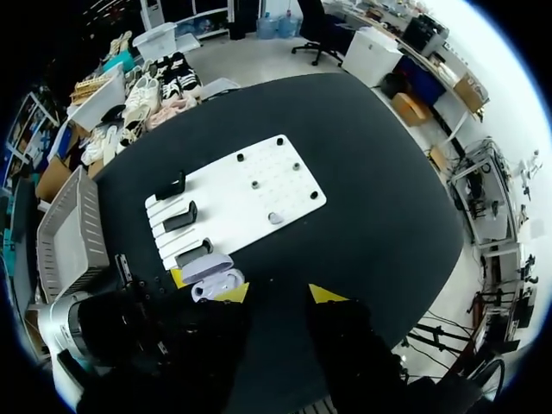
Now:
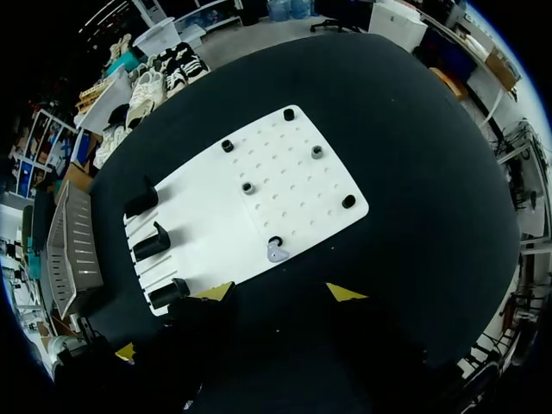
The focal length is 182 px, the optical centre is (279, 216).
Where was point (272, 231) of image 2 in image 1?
[269, 210]
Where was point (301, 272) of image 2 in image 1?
[286, 236]
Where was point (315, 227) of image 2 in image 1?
[295, 209]
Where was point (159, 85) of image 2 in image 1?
[155, 92]
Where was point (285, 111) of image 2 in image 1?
[278, 139]
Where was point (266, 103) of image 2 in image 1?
[264, 131]
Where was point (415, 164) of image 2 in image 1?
[358, 175]
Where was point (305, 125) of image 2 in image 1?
[290, 149]
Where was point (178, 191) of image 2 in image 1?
[202, 183]
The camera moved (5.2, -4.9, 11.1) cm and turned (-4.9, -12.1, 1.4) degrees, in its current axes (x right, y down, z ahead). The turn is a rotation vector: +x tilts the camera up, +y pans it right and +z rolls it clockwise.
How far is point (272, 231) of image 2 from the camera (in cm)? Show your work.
Match in image 1: (269, 210)
Lens distortion: small
With the camera's turn undone = (269, 210) rotated by (4.9, 12.1, -1.4) degrees = (307, 194)
Disparity in y = 194 - 231 = -37 px
Pixels from centre = 194 - 216 = -22 px
Depth = (focal length × move down - pixels from centre × move ahead) / disparity = (182 × (-4.9) - (-22) × 11.1) / (-37) = (-891.8 - (-244.2)) / (-37) = -647.6 / (-37) = 17.5 cm
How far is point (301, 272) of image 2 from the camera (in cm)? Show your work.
Match in image 1: (286, 236)
Lens distortion: small
With the camera's turn undone = (286, 236) rotated by (4.9, 12.1, -1.4) degrees = (326, 220)
Disparity in y = 220 - 272 = -52 px
Pixels from centre = 220 - 216 = 4 px
Depth = (focal length × move down - pixels from centre × move ahead) / disparity = (182 × (-4.9) - 4 × 11.1) / (-52) = (-891.8 - 44.4) / (-52) = -936.2 / (-52) = 18.0 cm
